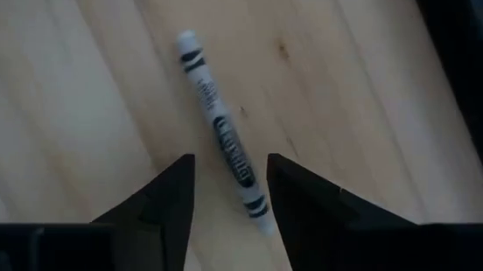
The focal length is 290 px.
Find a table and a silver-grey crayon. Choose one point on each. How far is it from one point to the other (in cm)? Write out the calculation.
Table: pixel (30, 87), depth ≈ 10.9 cm
Silver-grey crayon: pixel (221, 132), depth ≈ 11.6 cm
Offset across the image ≈ 7.6 cm
Depth offset = 11.6 − 10.9 = 0.7 cm
Total distance = √(offset across the image² + depth offset²) = √(7.6² + 0.7²) = 7.6 cm
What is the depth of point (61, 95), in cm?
11.0
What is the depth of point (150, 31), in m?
0.114
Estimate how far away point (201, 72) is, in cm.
11.6
